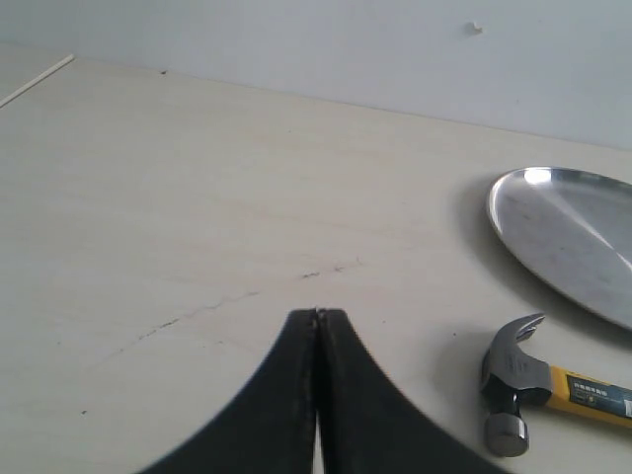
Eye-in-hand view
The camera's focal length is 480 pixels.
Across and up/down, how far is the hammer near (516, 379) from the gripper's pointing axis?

Move 12.0 centimetres to the right and 12.4 centimetres down.

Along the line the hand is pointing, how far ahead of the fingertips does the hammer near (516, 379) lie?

14.1 centimetres forward.

